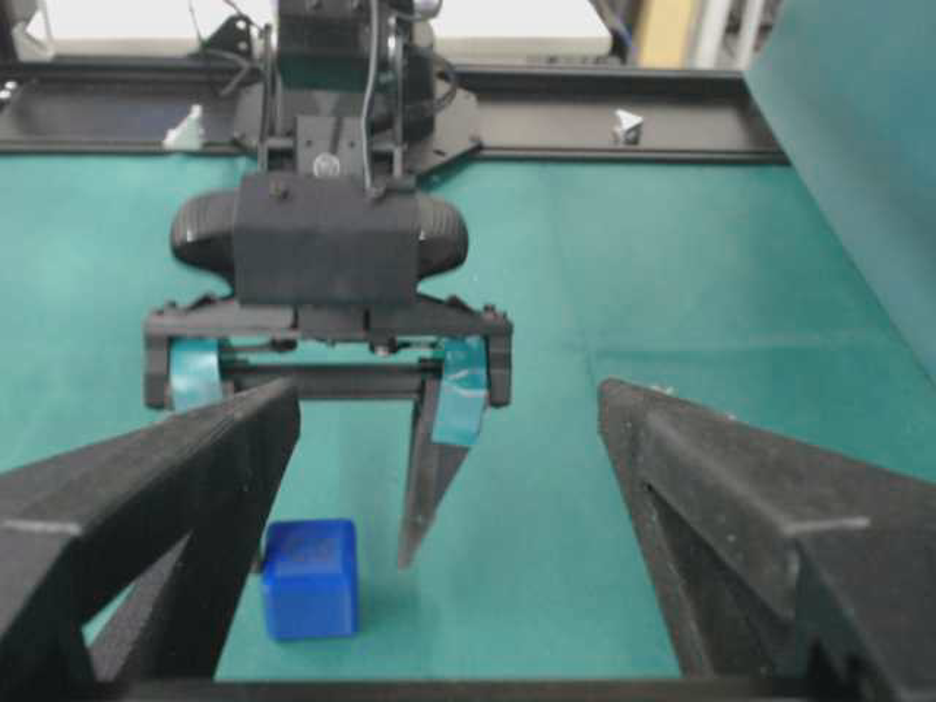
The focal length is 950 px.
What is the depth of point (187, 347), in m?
0.316
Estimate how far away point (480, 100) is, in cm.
79.6
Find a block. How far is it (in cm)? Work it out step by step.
Location: (310, 578)
Edges: (306, 519), (312, 637)
Size in pixels = √((312 - 306)² + (637 - 519)²) = 118 px
True size ≈ 4.8 cm
Depth = focal length · true size / size in pixels = 950 · 4.8 / 118 = 38.6 cm
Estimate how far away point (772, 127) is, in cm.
74.8
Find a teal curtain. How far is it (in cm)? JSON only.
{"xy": [863, 163], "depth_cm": 63.0}
